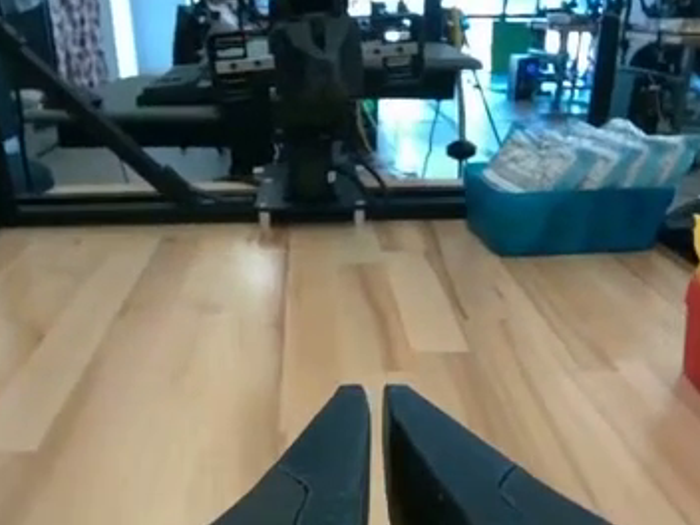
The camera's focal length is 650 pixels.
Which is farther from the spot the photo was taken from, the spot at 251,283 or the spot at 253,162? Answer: the spot at 253,162
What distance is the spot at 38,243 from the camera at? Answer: about 67.4cm
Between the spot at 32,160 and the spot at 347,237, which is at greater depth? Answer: the spot at 32,160
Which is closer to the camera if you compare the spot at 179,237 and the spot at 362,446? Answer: the spot at 362,446
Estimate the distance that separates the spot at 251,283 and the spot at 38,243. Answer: about 26.3cm
